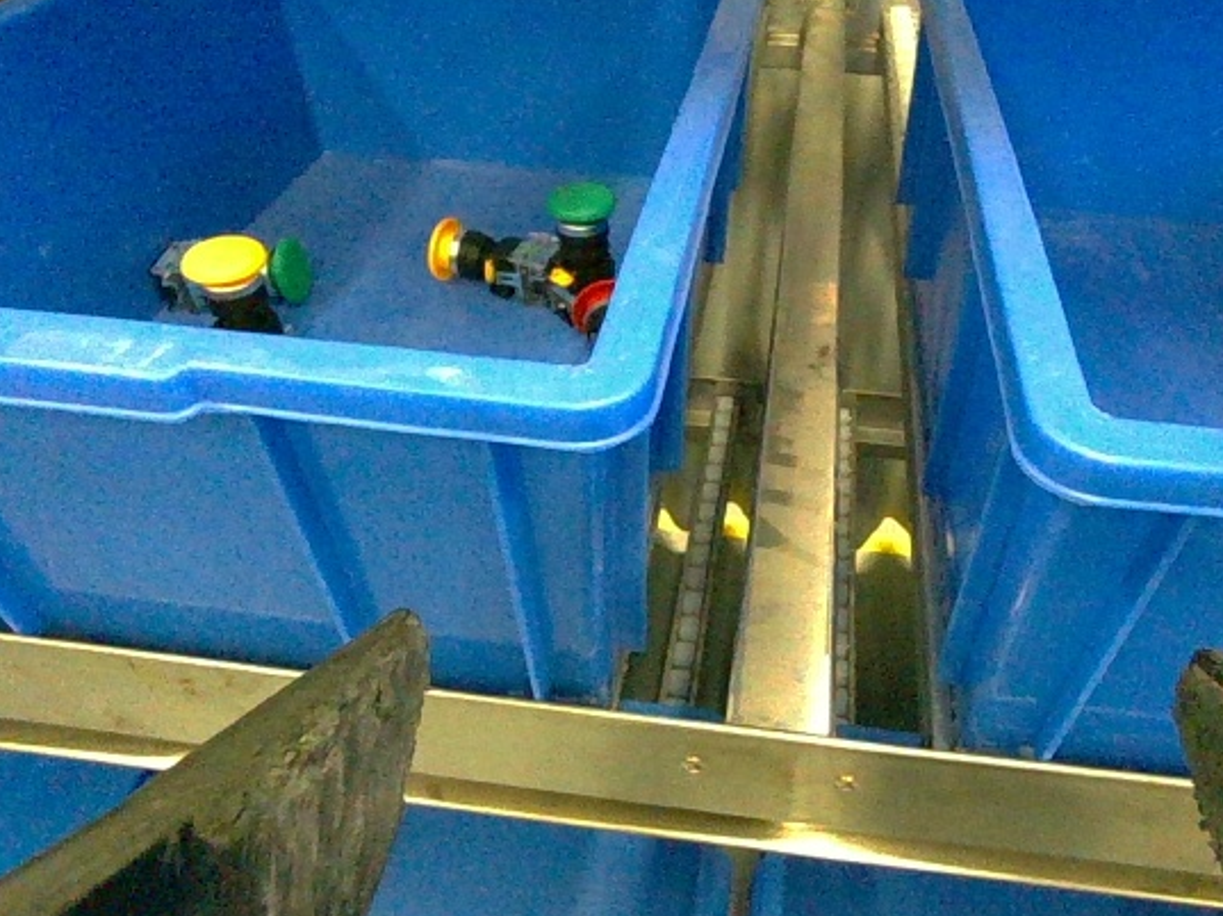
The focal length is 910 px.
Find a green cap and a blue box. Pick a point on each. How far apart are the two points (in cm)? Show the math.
Green cap: at (294, 272), depth: about 52.3 cm
Blue box: at (672, 263), depth: about 27.4 cm
Offset in the image plane: about 23.5 cm
Depth offset = 52.3 - 27.4 = 24.9 cm
Straight-line distance = sqrt(offset in the image plane^2 + depth offset^2) = sqrt(23.5^2 + 24.9^2) = 34.2 cm
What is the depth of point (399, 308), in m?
0.543
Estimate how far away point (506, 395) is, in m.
0.227
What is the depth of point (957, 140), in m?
0.357
